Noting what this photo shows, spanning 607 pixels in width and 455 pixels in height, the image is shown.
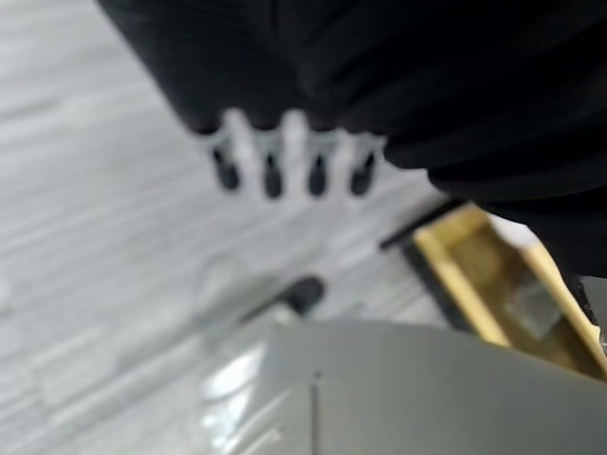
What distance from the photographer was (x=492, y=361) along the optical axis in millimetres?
99

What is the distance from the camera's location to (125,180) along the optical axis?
1.675ft

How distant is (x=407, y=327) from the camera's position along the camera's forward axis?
126 millimetres

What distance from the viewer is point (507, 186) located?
8.9cm

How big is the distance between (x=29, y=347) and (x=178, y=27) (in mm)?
542

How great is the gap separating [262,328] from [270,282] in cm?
20.4

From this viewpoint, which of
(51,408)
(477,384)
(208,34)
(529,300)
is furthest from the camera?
(529,300)

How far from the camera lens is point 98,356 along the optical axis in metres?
0.43

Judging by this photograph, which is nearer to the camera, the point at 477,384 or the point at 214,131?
the point at 477,384

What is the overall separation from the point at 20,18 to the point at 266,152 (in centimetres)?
75.7

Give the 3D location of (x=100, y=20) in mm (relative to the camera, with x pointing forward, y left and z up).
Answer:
(572, 407, 435)

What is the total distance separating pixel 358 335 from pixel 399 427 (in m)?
0.05

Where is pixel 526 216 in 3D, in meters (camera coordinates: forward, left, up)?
(0.099, -0.072, 0.009)

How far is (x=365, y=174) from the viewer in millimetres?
156

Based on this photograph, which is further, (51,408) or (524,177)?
(51,408)

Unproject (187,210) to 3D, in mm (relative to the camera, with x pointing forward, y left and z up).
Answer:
(520, 215, 59)

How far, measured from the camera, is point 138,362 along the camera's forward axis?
0.44 metres

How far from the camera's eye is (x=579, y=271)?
0.12 meters

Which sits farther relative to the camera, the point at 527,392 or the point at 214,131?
the point at 214,131

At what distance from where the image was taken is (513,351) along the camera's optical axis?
10.4cm

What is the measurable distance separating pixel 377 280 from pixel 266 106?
50.2 cm

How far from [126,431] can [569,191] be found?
546 mm

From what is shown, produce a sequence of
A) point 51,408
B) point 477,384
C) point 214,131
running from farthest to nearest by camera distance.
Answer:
point 51,408 → point 214,131 → point 477,384
